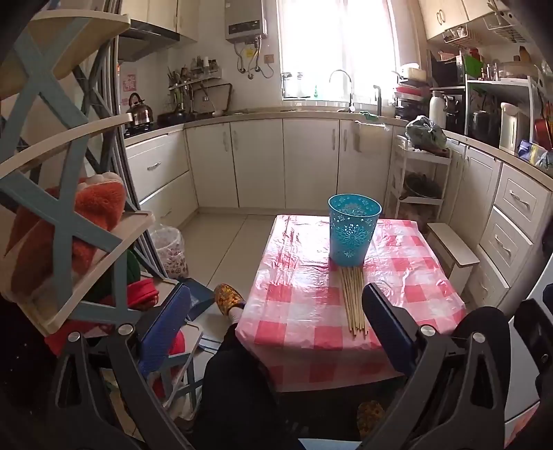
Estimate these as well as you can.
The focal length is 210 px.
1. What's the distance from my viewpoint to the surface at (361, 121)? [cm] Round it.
120
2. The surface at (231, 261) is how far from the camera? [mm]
1268
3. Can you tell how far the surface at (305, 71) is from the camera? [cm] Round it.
158
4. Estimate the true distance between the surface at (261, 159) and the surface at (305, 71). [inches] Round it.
41
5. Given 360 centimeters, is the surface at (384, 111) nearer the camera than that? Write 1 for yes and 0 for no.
1
